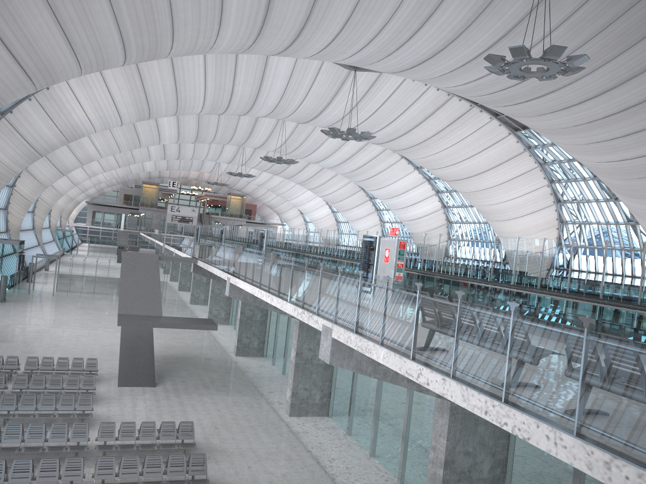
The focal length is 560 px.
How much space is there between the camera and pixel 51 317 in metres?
35.1

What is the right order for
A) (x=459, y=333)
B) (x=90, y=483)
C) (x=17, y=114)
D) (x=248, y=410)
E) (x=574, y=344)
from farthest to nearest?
(x=17, y=114)
(x=248, y=410)
(x=90, y=483)
(x=459, y=333)
(x=574, y=344)

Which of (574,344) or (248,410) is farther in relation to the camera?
(248,410)

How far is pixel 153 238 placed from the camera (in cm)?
6086

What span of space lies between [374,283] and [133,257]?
65.7 ft

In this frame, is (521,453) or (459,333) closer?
(459,333)

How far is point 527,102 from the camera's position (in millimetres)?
33698

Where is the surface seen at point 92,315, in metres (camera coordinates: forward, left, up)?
(37.43, 15.43, -4.92)

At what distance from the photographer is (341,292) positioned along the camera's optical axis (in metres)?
10.2

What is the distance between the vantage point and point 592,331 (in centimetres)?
485

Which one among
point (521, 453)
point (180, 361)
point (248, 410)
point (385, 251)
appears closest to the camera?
point (521, 453)

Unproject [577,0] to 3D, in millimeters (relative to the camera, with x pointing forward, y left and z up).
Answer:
(25488, -11597, 11022)

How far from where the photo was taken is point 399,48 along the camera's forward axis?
29149 mm

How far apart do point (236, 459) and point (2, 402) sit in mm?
7535

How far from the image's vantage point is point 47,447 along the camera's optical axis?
571 inches

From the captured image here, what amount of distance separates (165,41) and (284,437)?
17.9 metres

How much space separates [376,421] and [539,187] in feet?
126

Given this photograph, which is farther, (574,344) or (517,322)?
(517,322)

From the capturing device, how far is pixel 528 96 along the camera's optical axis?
32.9 m

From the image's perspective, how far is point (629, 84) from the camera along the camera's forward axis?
3005 centimetres

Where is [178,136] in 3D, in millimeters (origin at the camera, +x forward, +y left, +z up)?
(60175, 15573, 11366)

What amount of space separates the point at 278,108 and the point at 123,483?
1432 inches

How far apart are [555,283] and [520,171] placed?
3827cm
